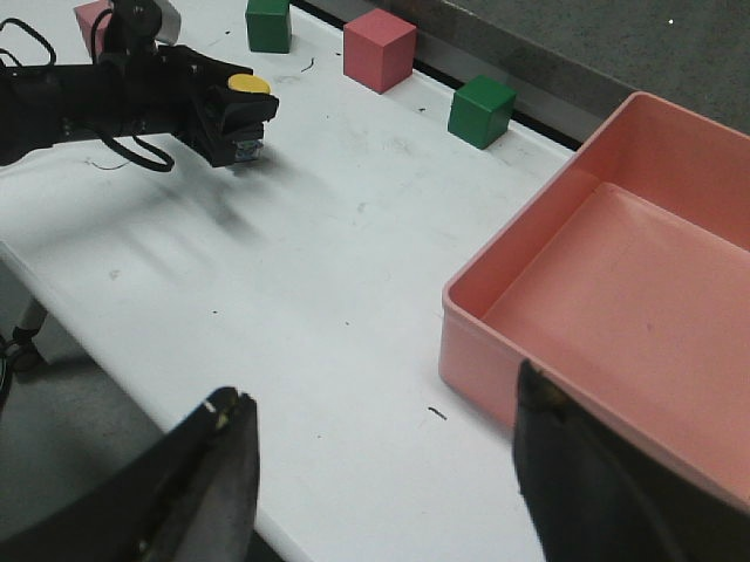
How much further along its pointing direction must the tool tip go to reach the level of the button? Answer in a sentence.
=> The axial distance from the jaws to the button is 427 millimeters.
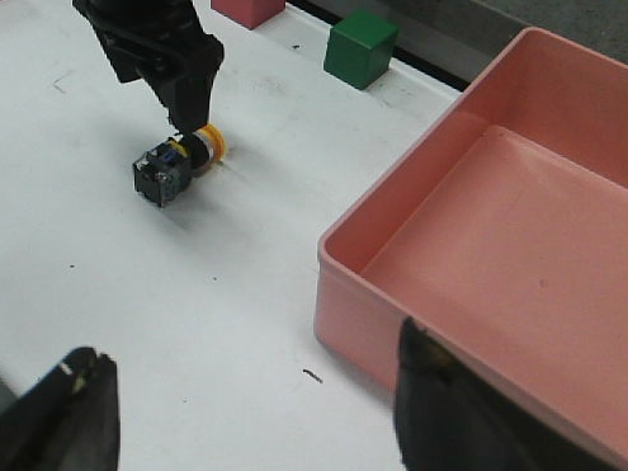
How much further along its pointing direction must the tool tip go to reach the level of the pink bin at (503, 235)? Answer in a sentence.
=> The axial distance from the jaws to the pink bin is 370 millimeters.
